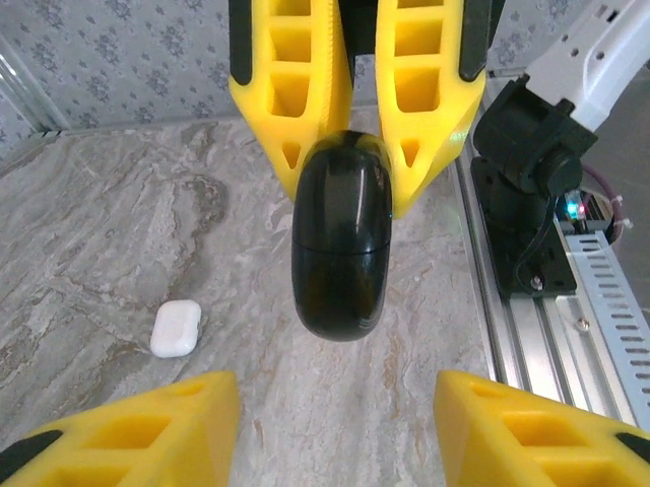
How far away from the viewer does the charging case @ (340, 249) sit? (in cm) Roughly 8.3cm.
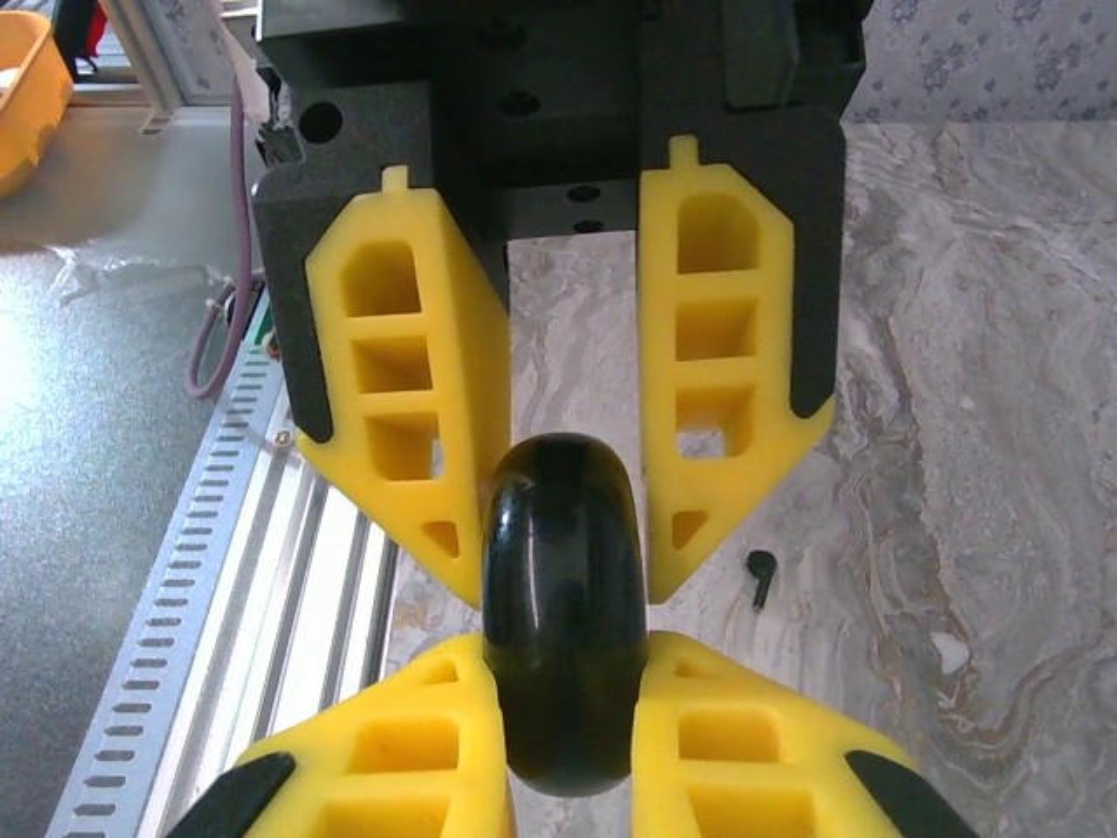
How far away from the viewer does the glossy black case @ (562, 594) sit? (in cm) Roughly 7.6cm.
